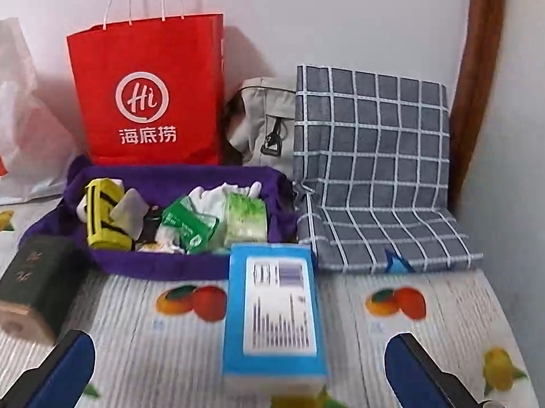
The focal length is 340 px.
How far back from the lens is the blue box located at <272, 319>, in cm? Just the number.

30.6

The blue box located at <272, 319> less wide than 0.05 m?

No

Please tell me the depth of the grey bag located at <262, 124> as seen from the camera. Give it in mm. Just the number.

531

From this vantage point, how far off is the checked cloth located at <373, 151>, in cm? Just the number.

47.4

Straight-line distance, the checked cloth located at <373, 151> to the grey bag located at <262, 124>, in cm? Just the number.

18.1

